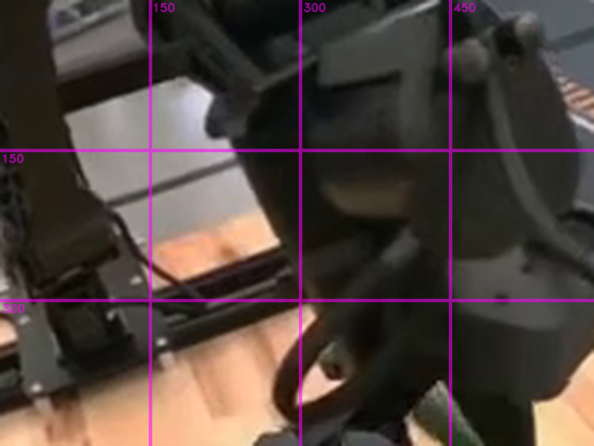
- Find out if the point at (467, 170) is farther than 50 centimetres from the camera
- Nope
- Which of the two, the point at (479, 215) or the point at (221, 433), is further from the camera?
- The point at (221, 433)
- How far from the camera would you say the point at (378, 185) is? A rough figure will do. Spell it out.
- Thirty-two centimetres
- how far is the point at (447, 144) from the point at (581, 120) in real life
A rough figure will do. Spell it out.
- Two hundred seventy-four centimetres
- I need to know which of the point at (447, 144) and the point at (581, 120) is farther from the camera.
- The point at (581, 120)
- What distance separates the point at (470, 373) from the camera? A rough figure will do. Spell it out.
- Thirty-seven centimetres
